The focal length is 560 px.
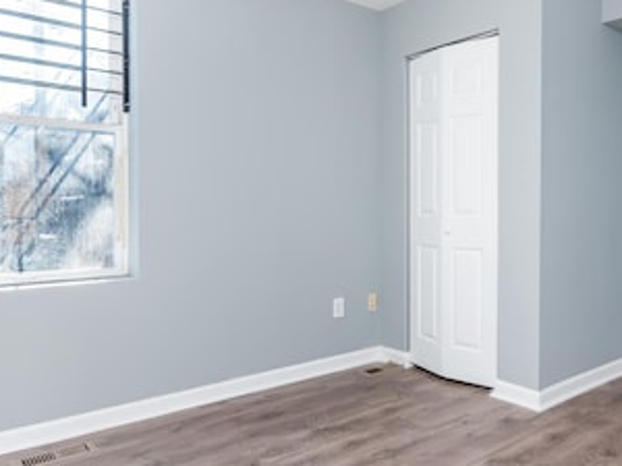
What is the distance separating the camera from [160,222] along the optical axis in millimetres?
3104

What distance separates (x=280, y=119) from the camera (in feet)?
11.4

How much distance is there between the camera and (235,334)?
335cm

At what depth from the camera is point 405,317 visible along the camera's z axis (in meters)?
3.80

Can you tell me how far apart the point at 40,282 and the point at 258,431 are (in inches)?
49.0

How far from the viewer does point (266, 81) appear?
3405mm

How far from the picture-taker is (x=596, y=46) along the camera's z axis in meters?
3.08

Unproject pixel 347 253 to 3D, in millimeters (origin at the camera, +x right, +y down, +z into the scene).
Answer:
(277, 135, 3821)

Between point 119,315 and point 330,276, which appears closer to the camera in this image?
point 119,315

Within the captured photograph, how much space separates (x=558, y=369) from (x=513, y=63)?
5.70 ft

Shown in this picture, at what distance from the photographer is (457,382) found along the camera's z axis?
11.2 ft

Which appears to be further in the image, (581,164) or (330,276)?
(330,276)

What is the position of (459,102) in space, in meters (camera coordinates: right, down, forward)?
(0.94, -0.82, 3.35)

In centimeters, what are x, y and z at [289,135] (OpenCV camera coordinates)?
(-11, -61, 351)

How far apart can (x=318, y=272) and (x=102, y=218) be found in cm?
131

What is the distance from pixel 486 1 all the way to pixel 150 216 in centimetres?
223

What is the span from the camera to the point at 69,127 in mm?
2939

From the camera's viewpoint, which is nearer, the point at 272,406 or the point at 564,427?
the point at 564,427

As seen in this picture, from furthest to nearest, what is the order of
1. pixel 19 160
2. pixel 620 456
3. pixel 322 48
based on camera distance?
pixel 322 48 → pixel 19 160 → pixel 620 456

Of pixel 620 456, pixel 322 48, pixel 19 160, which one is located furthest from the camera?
pixel 322 48

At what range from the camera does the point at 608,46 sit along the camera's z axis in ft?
10.4

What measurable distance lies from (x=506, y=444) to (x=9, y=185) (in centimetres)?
259

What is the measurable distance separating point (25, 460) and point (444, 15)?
10.5 ft
